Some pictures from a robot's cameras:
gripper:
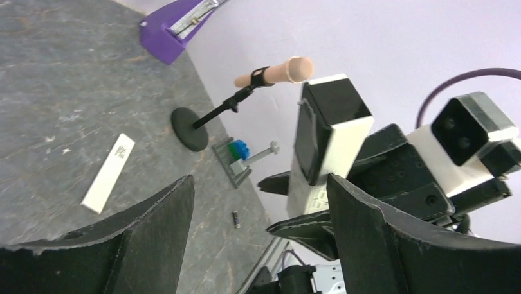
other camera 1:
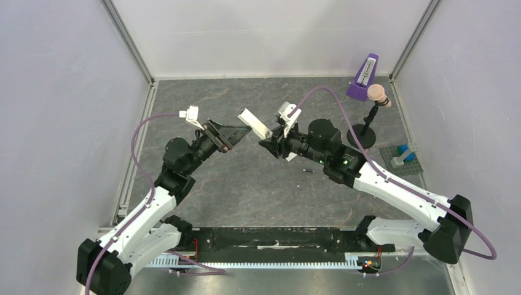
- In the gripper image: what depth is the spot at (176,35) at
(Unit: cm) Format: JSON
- {"estimate_cm": 68.2}
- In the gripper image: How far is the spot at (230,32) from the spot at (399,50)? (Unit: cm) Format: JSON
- {"estimate_cm": 49.0}
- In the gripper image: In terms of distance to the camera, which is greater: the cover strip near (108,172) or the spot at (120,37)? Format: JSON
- {"estimate": "spot at (120,37)"}
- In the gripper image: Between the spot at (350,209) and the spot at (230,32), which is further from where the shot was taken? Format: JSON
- {"estimate": "spot at (230,32)"}
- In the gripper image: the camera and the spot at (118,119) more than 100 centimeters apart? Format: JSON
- {"estimate": false}
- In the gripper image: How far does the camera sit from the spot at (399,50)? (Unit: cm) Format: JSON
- {"estimate_cm": 71.7}
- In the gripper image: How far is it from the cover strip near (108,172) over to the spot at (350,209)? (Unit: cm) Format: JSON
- {"estimate_cm": 41.4}
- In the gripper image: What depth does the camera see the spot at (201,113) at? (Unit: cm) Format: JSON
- {"estimate_cm": 76.7}
